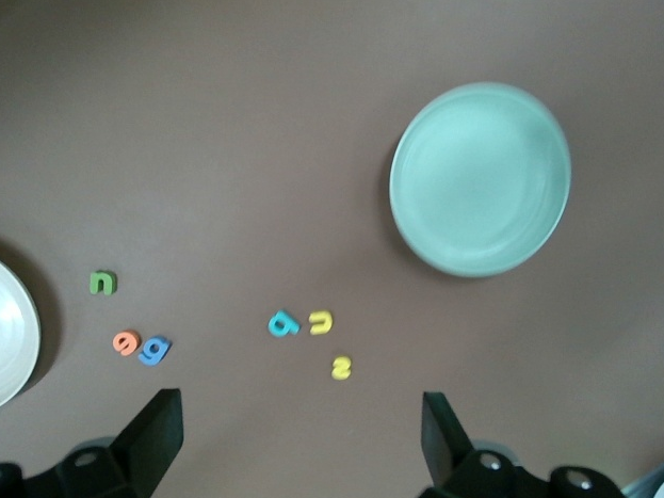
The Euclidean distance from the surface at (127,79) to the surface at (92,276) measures 0.211m.
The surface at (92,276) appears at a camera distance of 0.442m.
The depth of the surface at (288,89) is 0.434m.
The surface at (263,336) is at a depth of 0.474m.
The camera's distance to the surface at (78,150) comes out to 0.429m.
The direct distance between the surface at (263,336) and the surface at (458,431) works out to 0.376m.
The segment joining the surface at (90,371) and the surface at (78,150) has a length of 0.246m.
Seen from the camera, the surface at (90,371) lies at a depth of 0.467m.
